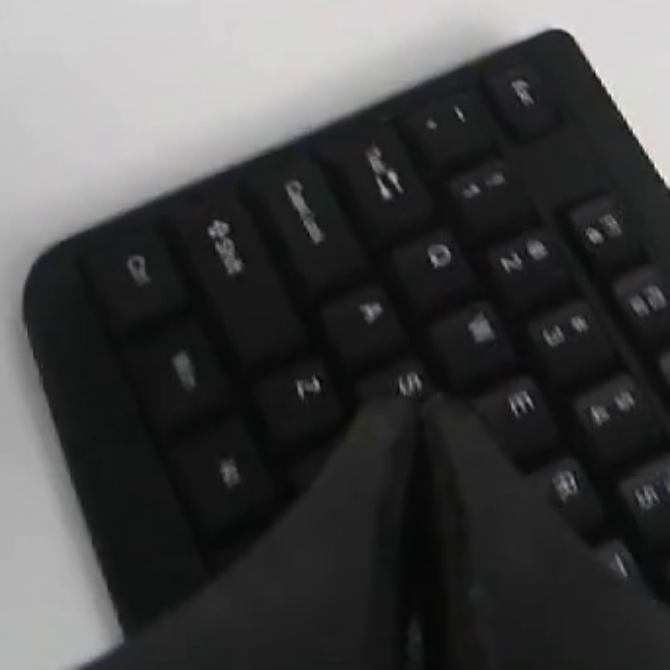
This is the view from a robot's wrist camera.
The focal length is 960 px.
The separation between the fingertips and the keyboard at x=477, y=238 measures 10 cm.
